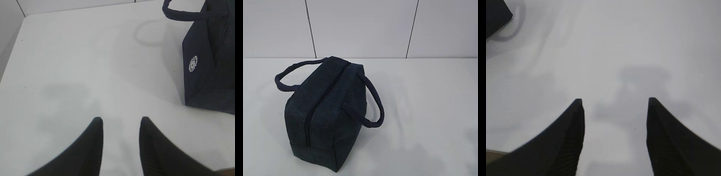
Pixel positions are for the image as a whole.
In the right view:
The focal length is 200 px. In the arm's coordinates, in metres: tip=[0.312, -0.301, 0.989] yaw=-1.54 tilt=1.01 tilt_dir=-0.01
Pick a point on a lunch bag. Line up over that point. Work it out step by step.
Lunch bag: at (494, 7)
Spot straight below the gripper: (602, 169)
Offset right in the picture ≈ -0.242 m
Offset up in the picture ≈ 0.317 m
Picture right, in the arm's axes = (cos(yaw), sin(yaw)) = (cos(-1.54), sin(-1.54)) = (0.031, -1.000)
Picture up, in the arm's axes = (-sin(yaw), cos(yaw)) = (1.000, 0.031)
Move = offset right · picture right + offset up · picture up = -0.242 · (0.031, -1.000) + 0.317 · (1.000, 0.031) = (0.309, 0.252) m
Goal = tip + move = (0.312, -0.301) + (0.309, 0.252) = (0.621, -0.049) m
Length of the move = √(0.309² + 0.252²) = 0.399 m
Already lined up (within 0.02 m)? 0.399 ≥ 0.02, so no
